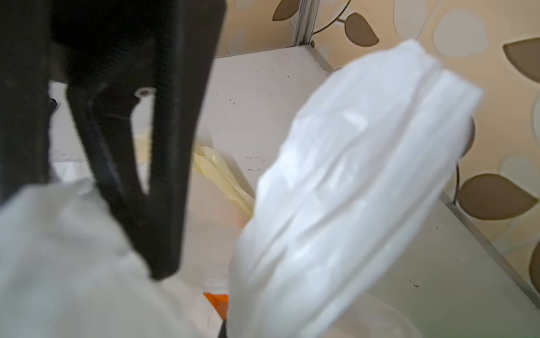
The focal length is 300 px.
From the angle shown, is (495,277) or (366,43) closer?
(495,277)

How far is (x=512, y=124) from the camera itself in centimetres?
43.0

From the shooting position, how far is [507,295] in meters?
0.426

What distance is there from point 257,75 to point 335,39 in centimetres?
19.3

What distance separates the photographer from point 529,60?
0.400m

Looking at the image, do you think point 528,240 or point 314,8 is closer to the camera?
point 528,240

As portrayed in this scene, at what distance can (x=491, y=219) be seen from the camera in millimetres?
478

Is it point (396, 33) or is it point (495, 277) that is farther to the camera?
point (396, 33)

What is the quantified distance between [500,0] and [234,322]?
0.506 m

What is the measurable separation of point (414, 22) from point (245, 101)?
1.026 feet

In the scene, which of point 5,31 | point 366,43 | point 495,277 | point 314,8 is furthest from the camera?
point 314,8

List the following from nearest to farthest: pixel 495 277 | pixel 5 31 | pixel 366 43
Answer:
pixel 5 31, pixel 495 277, pixel 366 43

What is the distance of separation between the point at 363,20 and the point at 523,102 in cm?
31.1

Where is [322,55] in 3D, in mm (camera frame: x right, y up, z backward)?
(125, 262, -749)

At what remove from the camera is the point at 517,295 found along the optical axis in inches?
16.87

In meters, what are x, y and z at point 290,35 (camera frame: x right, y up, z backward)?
(0.050, 0.329, -0.790)

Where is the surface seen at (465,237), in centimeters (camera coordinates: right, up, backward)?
(28.0, -9.4, -47.1)

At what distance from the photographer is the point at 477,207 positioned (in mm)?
493

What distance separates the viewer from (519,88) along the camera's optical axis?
0.415 m

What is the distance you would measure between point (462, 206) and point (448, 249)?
0.304 ft

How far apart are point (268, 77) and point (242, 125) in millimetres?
166

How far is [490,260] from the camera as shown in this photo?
455mm

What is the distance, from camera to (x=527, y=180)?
42.8cm
